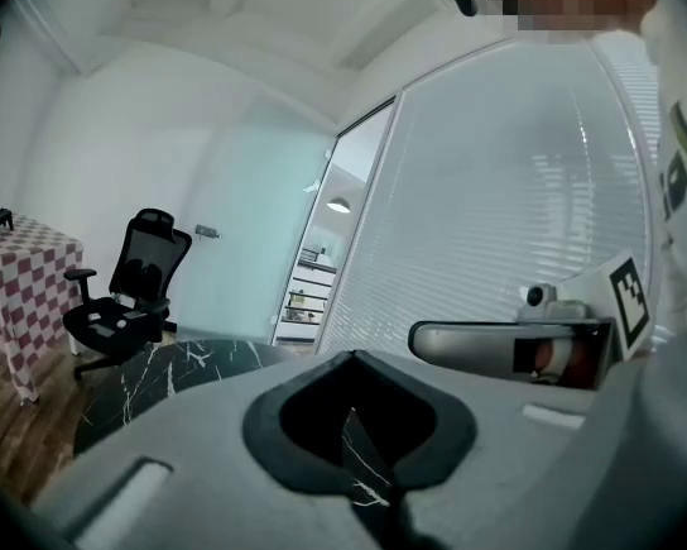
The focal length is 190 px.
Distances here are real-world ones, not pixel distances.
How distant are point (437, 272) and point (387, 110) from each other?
141.9cm

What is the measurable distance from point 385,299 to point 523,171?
656mm

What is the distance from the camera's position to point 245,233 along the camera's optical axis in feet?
5.039

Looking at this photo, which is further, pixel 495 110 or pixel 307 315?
pixel 307 315

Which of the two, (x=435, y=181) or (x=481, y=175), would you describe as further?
(x=435, y=181)

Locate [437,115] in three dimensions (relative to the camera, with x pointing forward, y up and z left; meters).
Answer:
(0.686, 0.772, -0.450)

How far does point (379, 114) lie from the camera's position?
4.122ft

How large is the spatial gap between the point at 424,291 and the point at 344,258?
0.518 meters

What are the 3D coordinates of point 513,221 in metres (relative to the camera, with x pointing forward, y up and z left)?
(0.409, 0.144, -0.476)

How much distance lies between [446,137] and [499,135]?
0.789ft

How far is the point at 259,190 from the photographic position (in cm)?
150.6

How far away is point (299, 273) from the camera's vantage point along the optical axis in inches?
95.02

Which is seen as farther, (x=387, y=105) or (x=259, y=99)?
(x=259, y=99)

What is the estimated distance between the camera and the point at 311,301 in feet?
8.503

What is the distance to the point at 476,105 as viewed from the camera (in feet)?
1.691

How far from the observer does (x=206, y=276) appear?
1.444 meters

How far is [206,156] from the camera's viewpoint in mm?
1213
